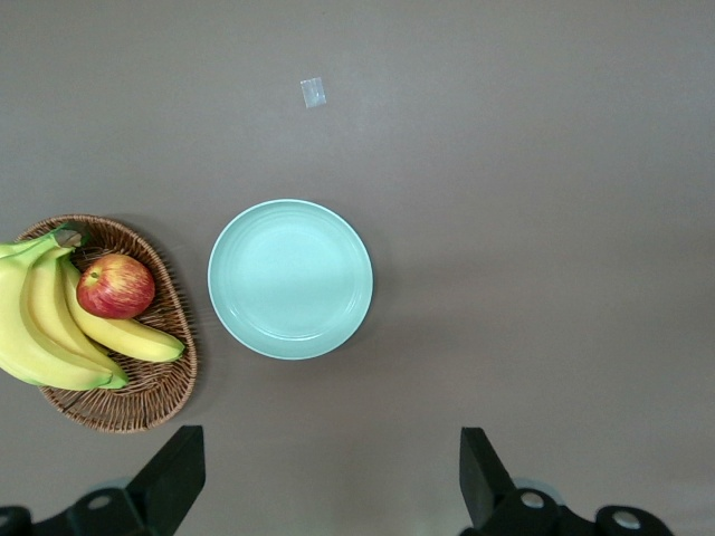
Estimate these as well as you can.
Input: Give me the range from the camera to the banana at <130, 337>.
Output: 50.7cm
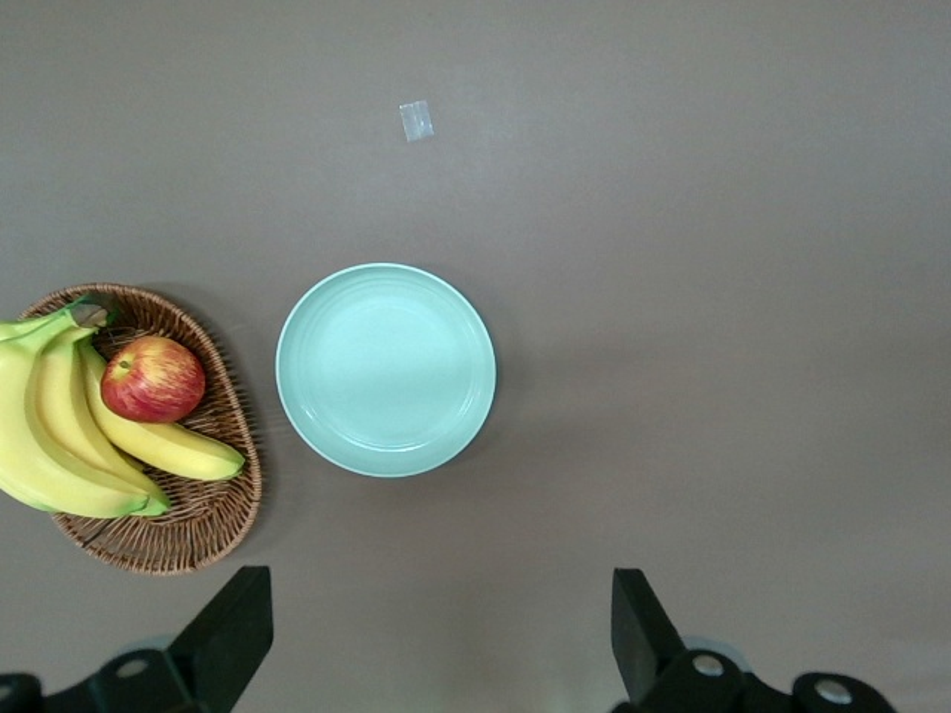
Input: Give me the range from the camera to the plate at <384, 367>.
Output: 53.7cm
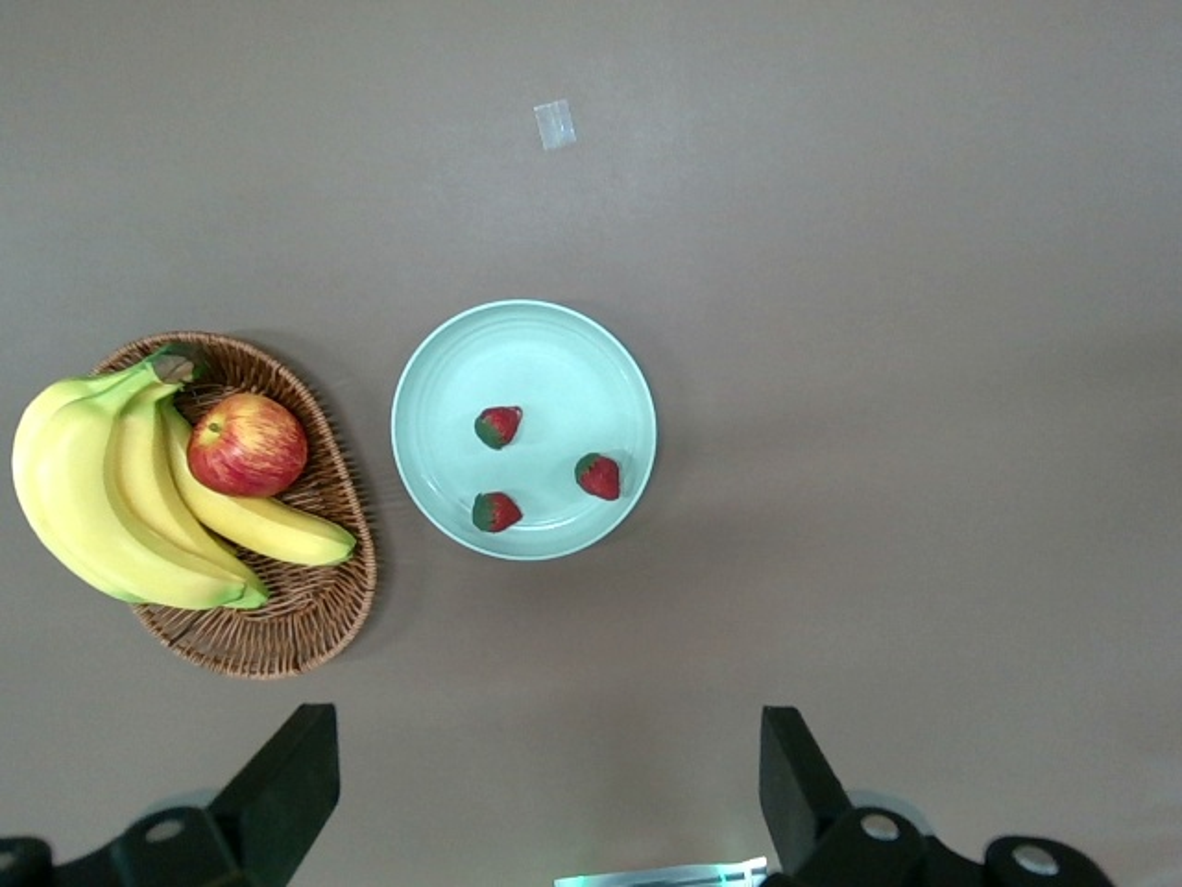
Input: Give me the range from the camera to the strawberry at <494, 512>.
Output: 54.4cm
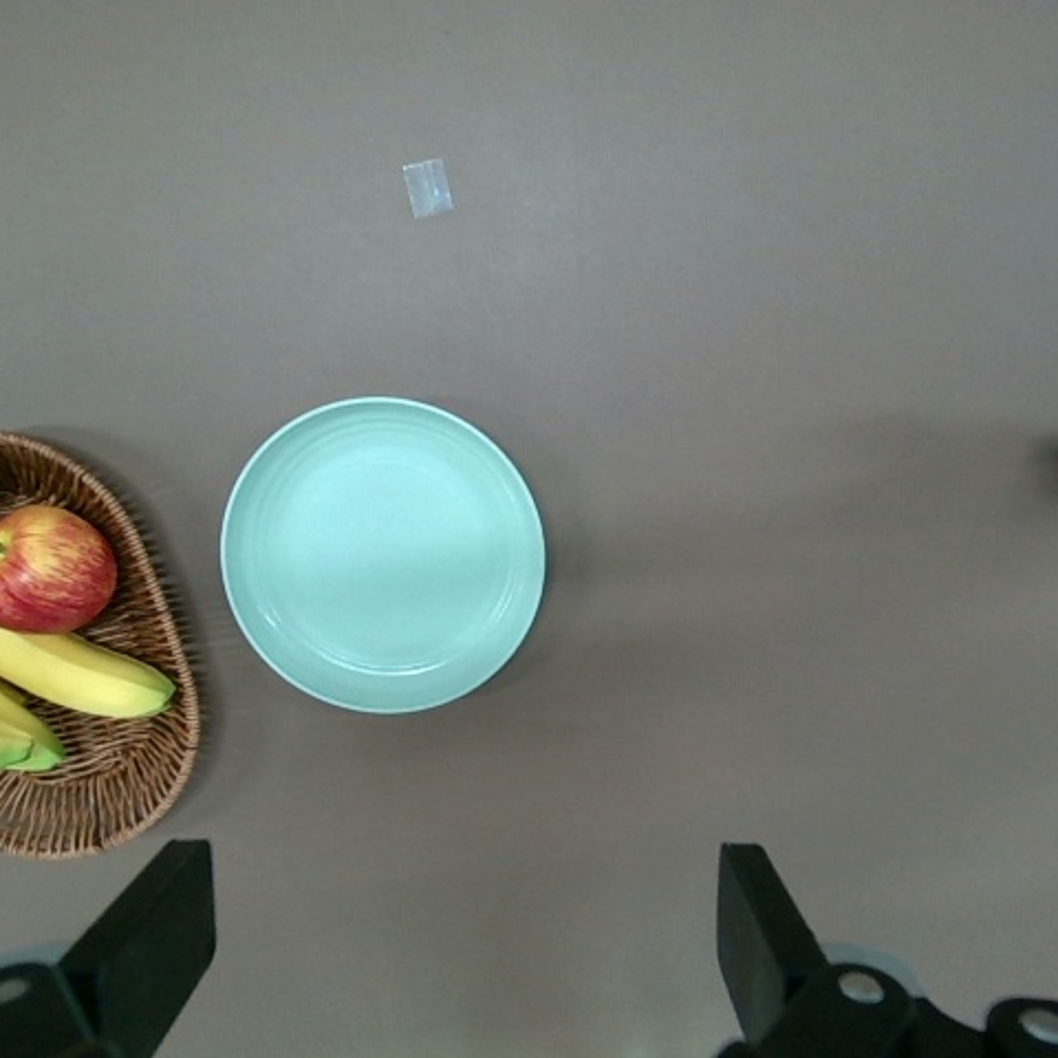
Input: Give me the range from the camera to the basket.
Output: 56.0cm
